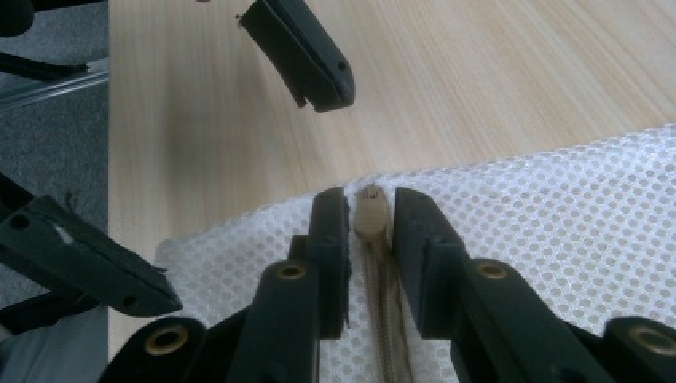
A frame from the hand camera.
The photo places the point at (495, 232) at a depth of 11.6 centimeters.
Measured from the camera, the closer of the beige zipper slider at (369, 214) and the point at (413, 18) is the beige zipper slider at (369, 214).
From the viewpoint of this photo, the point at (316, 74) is 11.5 centimeters away.
